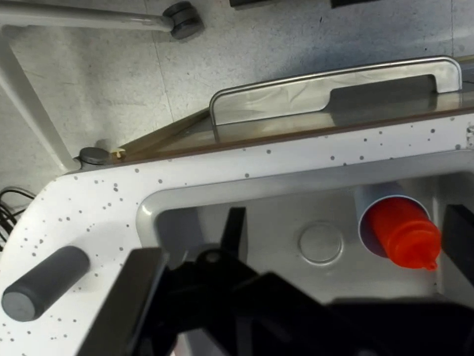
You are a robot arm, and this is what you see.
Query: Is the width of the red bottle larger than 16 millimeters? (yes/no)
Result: Yes.
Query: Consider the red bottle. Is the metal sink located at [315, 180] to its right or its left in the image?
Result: left
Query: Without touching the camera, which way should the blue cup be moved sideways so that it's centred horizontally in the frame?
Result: left
